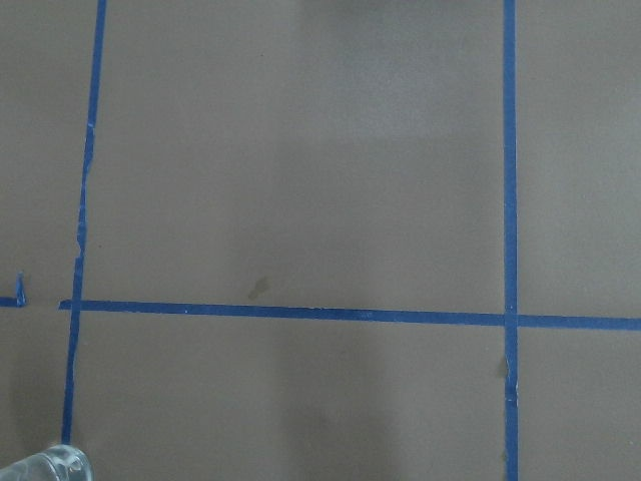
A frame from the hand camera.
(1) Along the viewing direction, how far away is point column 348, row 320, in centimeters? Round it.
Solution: I'd say 41 cm.
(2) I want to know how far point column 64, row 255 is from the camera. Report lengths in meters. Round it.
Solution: That's 0.46 m.
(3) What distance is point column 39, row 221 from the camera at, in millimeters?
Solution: Estimated at 463 mm.
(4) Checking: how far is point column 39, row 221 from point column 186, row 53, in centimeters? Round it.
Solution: Looks like 22 cm.
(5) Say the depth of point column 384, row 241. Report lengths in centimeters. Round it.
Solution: About 41 cm.
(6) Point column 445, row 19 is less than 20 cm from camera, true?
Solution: No
